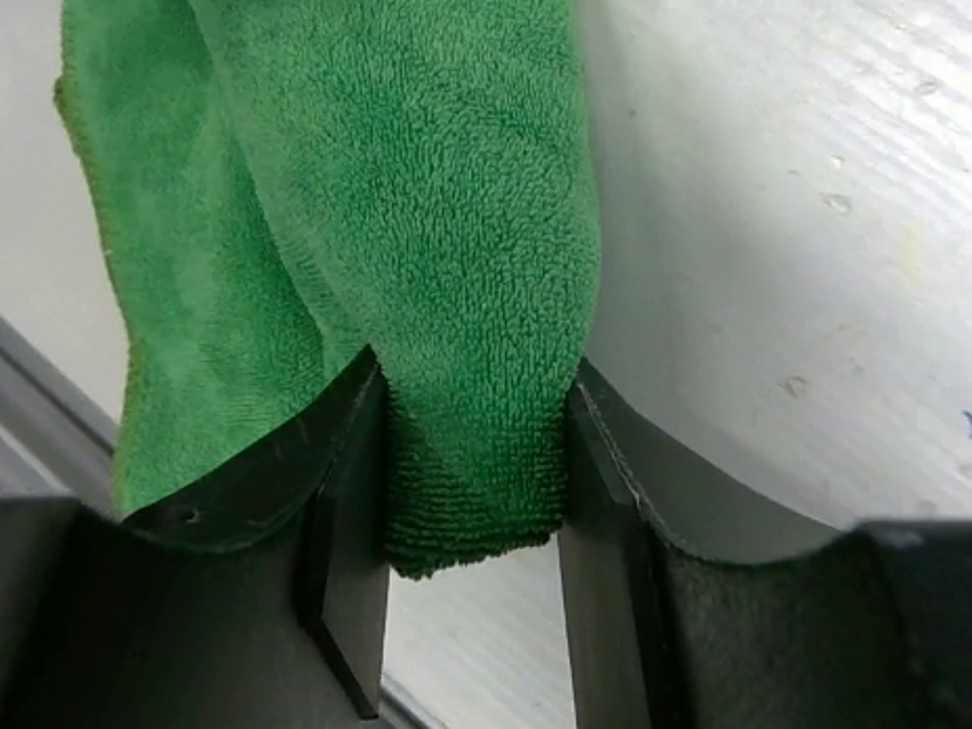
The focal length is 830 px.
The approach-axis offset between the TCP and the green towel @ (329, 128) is 19 millimetres.
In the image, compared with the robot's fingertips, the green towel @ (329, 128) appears higher.
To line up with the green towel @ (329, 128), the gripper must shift left.
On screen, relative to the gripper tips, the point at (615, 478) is lower.
